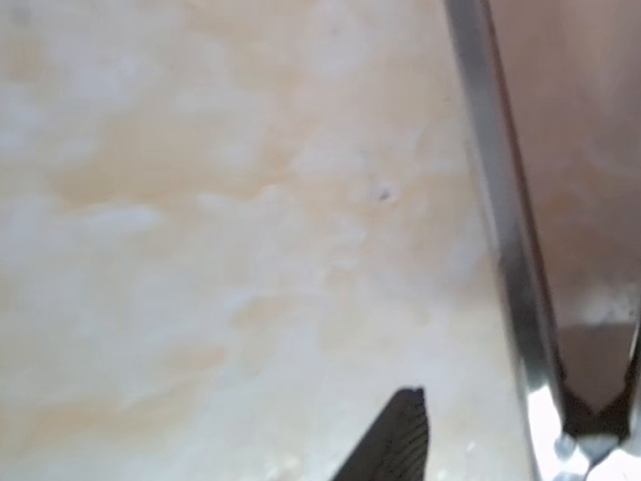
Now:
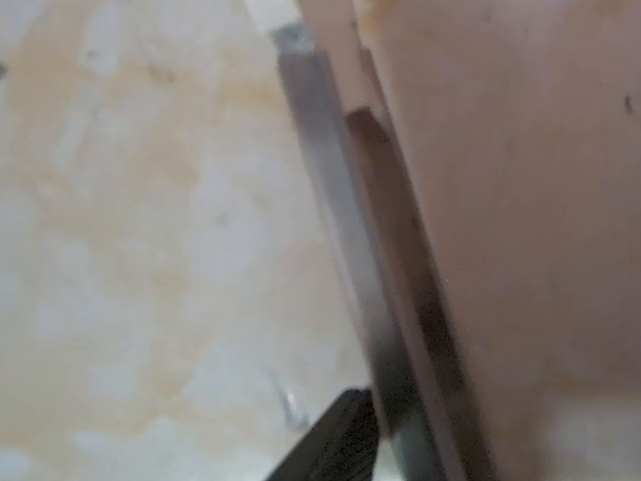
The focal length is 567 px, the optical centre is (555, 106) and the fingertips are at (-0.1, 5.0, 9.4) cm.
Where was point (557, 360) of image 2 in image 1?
[582, 155]
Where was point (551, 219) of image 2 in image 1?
[586, 48]
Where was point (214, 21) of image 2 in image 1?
out of view
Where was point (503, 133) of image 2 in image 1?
out of view
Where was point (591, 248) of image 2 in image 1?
[613, 71]
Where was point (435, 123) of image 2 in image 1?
out of view
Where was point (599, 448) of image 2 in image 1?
[609, 223]
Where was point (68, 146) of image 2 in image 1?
out of view
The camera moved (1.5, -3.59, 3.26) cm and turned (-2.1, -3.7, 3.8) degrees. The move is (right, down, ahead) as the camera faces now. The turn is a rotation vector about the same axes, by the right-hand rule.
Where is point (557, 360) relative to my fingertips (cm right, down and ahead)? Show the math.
Match in image 1: (582, 155)
Lens distortion: small
With the camera's turn undone = (582, 155) rotated by (2.1, 3.7, -3.8) degrees = (621, 131)
Disparity in y = 131 - 360 = -229 px
Pixels from centre = 131 - 106 = 25 px
Depth = (focal length * move down - pixels from centre * move ahead) / disparity = (567 * (-3.59) - 25 * 3.26) / (-229) = (-2035.53 - 81.5) / (-229) = -2117.03 / (-229) = 9.2 cm
Right of the camera ≈ 0.0 cm
Down from the camera ≈ 3.9 cm
From the fingertips = (right, down, depth) - fingertips = (0.0, 3.9, 9.2) - (-0.1, 5.0, 9.4) = (0.1, -1.1, -0.2) cm
Between the fingers? maybe
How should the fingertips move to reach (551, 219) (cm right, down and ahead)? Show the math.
Match in image 1: (586, 48)
Lens distortion: small
With the camera's turn undone = (586, 48) rotated by (2.1, 3.7, -3.8) degrees = (618, 23)
Disparity in y = 23 - 219 = -196 px
Pixels from centre = 23 - 106 = -83 px
Depth = (focal length * move down - pixels from centre * move ahead) / disparity = (567 * (-3.59) - (-83) * 3.26) / (-196) = (-2035.53 - (-270.58)) / (-196) = -1764.95 / (-196) = 9.0 cm
Right of the camera = (x - centre x) * depth / focal length = (551 - 555) * 9.0 / 567 = -0.1 cm
Down from the camera = (y - centre y) * depth / focal length = (219 - 106) * 9.0 / 567 = 1.8 cm
From the fingertips = (right, down, depth) - fingertips = (-0.1, 1.8, 9.0) - (-0.1, 5.0, 9.4) = (0.0, -3.2, -0.4) cm
Between the fingers? no
